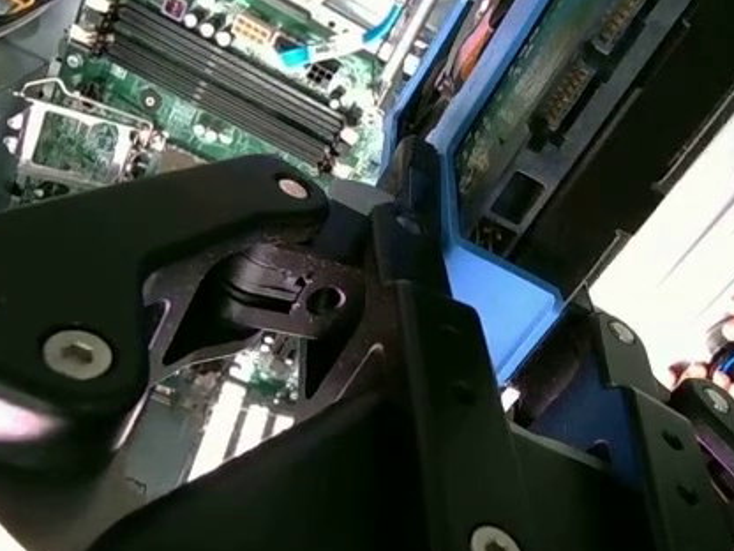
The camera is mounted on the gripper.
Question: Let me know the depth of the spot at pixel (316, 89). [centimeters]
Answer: Roughly 38.0 cm

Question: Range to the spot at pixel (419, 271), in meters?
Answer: Roughly 0.108 m

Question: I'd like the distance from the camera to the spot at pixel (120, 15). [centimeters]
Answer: Roughly 36.8 cm

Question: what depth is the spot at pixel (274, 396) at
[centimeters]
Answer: Roughly 50.4 cm

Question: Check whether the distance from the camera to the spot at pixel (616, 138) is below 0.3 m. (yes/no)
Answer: Yes

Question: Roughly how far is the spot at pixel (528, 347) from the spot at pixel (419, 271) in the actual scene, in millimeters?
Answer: Roughly 38 mm

